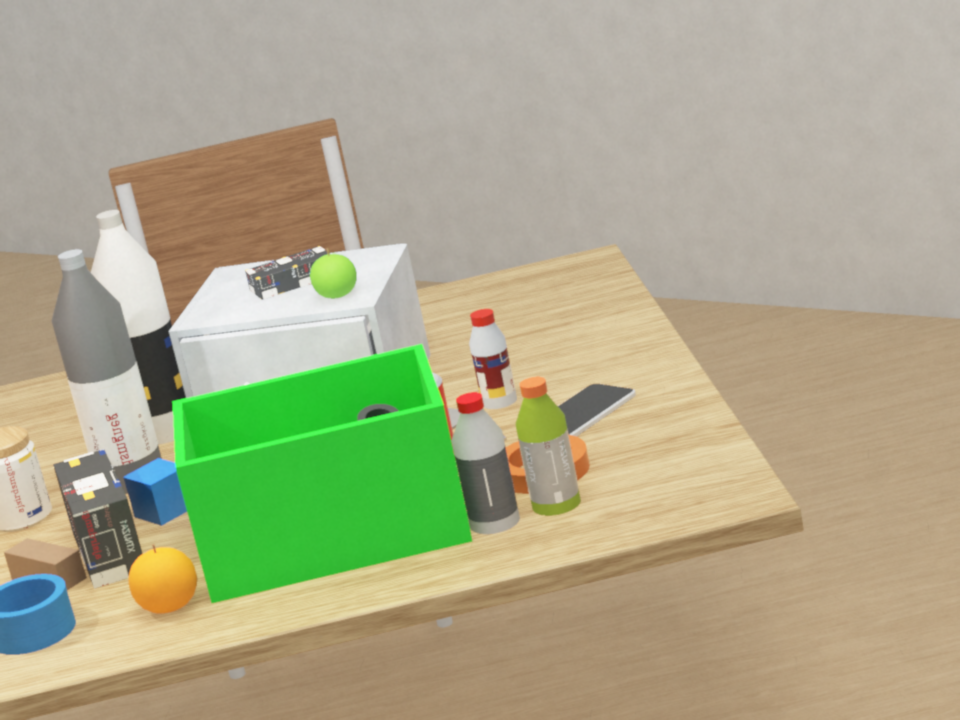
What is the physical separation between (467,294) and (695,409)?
62.6 cm

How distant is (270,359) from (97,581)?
16.06 inches

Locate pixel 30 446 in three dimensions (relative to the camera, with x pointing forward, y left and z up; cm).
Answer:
(276.5, 55.8, -10.7)

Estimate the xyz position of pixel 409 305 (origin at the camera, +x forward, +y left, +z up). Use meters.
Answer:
(2.980, 0.094, 0.073)

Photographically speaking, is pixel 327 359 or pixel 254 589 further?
pixel 327 359

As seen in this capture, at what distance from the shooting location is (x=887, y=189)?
480.4 centimetres

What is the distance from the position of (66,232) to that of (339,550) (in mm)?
4176

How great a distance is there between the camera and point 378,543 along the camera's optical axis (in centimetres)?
248.8

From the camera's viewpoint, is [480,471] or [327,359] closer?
[480,471]

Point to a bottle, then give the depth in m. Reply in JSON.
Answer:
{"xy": [141, 317], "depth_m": 2.886}

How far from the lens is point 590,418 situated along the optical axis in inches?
107.81

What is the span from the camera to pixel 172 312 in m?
4.110

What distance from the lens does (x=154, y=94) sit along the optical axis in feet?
19.771

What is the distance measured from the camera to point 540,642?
3860mm

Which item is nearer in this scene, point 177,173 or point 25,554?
point 25,554

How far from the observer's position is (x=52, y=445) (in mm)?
3019

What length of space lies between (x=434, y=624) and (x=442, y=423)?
5.243ft

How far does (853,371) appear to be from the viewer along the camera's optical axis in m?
4.677
